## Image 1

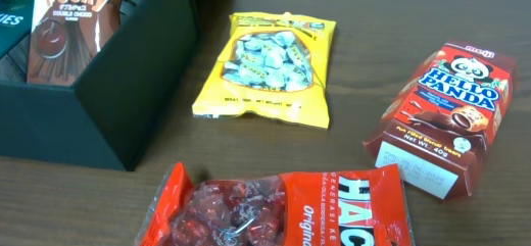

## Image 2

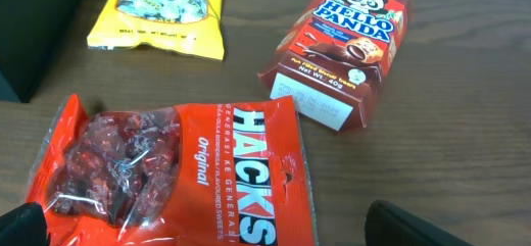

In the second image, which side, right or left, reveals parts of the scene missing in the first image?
Right.
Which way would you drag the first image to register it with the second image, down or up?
Up.
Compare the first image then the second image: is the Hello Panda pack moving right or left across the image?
Left.
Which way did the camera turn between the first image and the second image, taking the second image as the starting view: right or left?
Left.
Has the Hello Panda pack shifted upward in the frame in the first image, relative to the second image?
No.
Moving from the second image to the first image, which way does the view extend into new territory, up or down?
Up.
